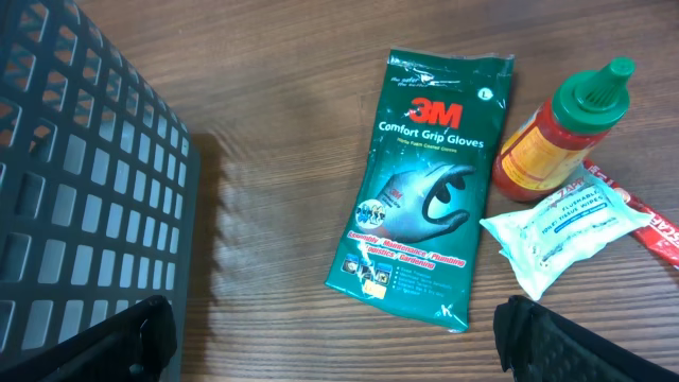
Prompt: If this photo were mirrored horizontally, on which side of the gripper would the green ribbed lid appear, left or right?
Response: left

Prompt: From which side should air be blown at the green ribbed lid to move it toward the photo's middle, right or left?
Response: right

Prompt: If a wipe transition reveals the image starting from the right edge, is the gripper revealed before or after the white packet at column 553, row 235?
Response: after

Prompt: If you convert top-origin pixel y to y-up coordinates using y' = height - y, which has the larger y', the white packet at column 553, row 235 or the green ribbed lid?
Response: the green ribbed lid

